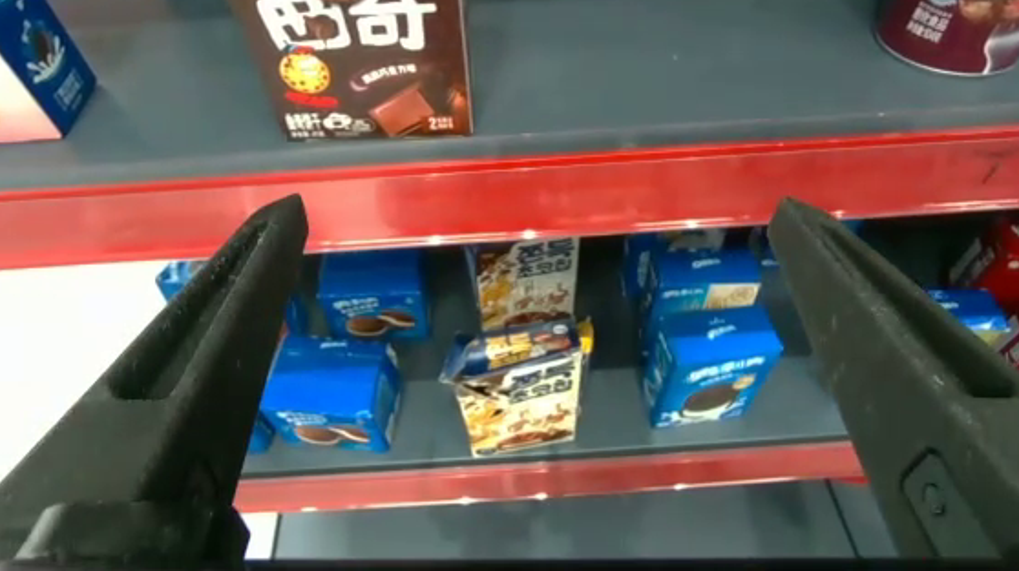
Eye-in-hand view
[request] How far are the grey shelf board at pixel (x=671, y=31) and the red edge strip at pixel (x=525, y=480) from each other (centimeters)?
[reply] 41.7 centimeters
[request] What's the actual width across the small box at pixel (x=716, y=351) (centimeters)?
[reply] 11.0 centimeters
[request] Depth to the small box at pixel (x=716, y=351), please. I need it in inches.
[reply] 19.5 inches
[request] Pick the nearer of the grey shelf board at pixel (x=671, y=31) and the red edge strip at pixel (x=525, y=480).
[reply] the grey shelf board
